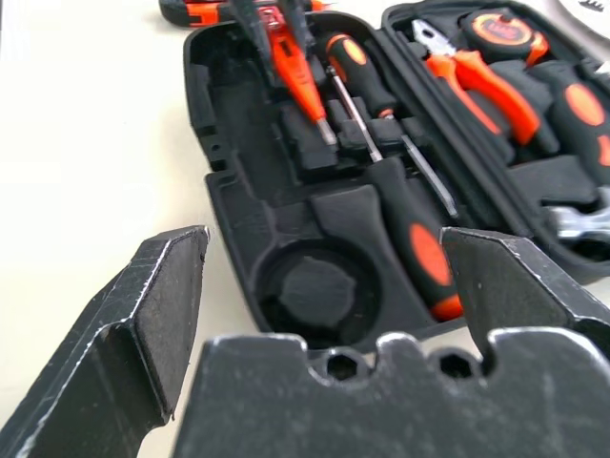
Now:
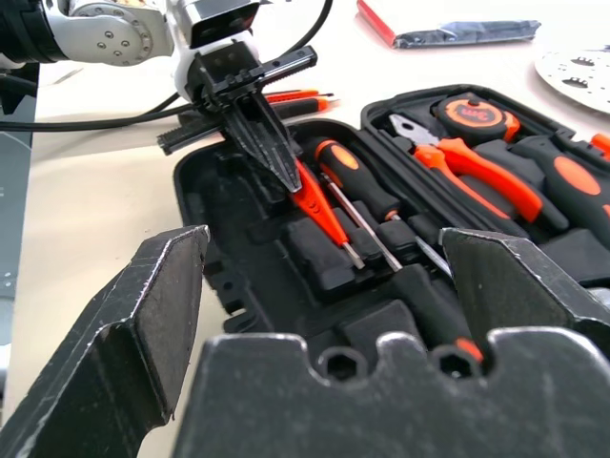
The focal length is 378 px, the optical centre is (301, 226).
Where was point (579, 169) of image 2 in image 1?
[590, 99]
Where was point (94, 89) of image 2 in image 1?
out of view
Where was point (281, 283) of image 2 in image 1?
[269, 160]
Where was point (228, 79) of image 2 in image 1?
out of view
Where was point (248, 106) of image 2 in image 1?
out of view
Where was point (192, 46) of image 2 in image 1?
out of view
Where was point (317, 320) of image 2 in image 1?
[295, 194]
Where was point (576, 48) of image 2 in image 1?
out of view
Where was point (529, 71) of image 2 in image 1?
out of view
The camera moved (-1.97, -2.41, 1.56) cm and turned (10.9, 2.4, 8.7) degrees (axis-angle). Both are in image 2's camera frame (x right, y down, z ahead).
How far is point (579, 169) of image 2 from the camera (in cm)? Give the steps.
Match in image 1: (590, 99)
Lens distortion: small
Corrected for the turn = (590, 99) rotated by (-10.9, -2.4, -8.7) degrees = (536, 140)
Parallax in x = 536 - 579 = -43 px
Pixels from centre = 536 - 301 = 235 px
Depth = (focal length × move right - pixels from centre × move ahead) / parallax = (378 × (-1.97) - 235 × 1.56) / (-43) = (-744.66 - 366.6) / (-43) = -1111.26 / (-43) = 25.8 cm
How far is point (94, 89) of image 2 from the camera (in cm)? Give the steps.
Match in image 1: out of view, so can't triangulate
Estimated depth ≈ 39.0 cm
